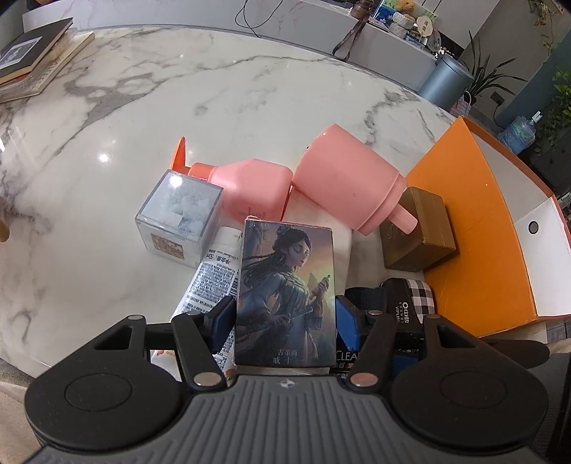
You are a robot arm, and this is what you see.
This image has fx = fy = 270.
- point [155, 217] z-depth: 15.4 centimeters
- point [214, 106] z-depth: 27.8 centimeters
- the picture box at [286, 296] z-depth: 14.0 centimeters
- point [266, 286] z-depth: 14.1 centimeters
- point [359, 24] z-depth: 115.6 centimeters
- point [279, 159] z-depth: 26.5 centimeters
- depth order point [415, 331] vs point [184, 411] - farther: point [415, 331]
- point [415, 331] to the picture box at [286, 296] straight line: 7.2 centimeters
